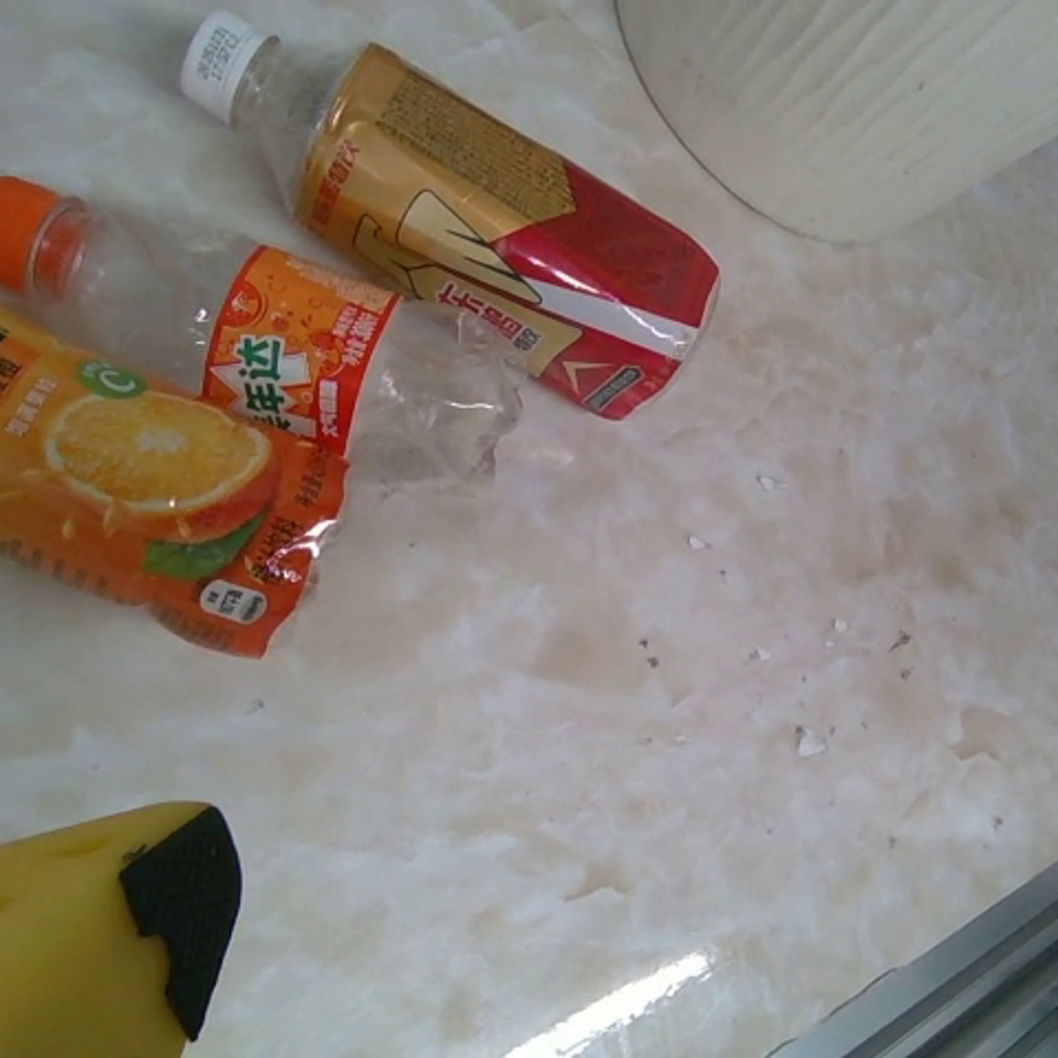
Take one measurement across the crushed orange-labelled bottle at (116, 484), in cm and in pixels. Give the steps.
Physical size: about 5.4 cm
Edges: (72, 583), (162, 384)
Size in pixels = sqrt((162 - 72)^2 + (583 - 384)^2) = 218 px
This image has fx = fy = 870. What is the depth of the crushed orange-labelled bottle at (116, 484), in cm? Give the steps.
Depth = focal length * physical size / size in pixels = 870 * 5.4 / 218 = 21.6 cm
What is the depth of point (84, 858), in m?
0.076
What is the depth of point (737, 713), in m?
0.351
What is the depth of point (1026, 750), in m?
0.437
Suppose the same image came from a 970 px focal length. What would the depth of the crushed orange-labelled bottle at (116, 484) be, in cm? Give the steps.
Depth = focal length * physical size / size in pixels = 970 * 5.4 / 218 = 24.0 cm
